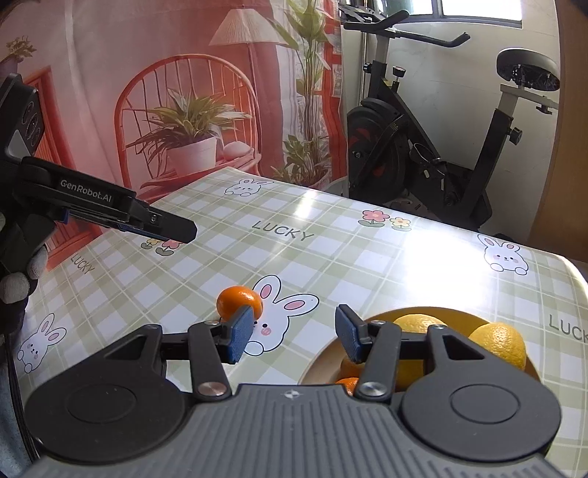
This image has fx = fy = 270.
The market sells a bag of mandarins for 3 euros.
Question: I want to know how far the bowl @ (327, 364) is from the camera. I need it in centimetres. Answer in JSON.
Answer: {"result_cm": 18.7}

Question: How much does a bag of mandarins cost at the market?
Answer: 3 euros

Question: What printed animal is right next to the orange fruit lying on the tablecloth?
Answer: A white rabbit

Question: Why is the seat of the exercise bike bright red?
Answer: The seat isn't red; it is black.

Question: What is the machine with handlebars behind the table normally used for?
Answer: Indoor cycling workouts

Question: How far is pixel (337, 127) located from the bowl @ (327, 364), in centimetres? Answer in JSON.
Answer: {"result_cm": 107.2}

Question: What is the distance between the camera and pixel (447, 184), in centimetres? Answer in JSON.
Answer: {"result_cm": 84.1}

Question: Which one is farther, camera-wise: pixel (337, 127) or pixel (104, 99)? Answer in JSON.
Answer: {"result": "pixel (337, 127)"}

